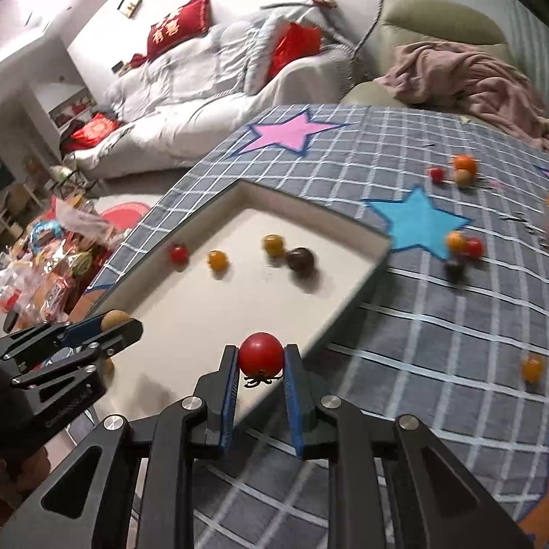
Moving the blue star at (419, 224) away from the photo's centre by pushing: which side is the pusher on, left or right?
Answer:
Left
Which piece, right or left, would the blue star land in if the picture were sliced top to bottom at a point between the blue star and the dark round fruit at (299, 260)?
Answer:
Right
To tow the grey grid cloth at (433, 351) further from the centre of the photo, which side of it should the rope be tied to, right or left?
Answer:
Right
For which would a laser rangefinder at the camera measure a longer light flight time: the red tomato at (262, 353) or the blue star?
Answer:
The blue star
If a level laser beam moves downward across the image from its top, which of the blue star or the red tomato at (262, 353) does it cross first?
Answer:
The blue star
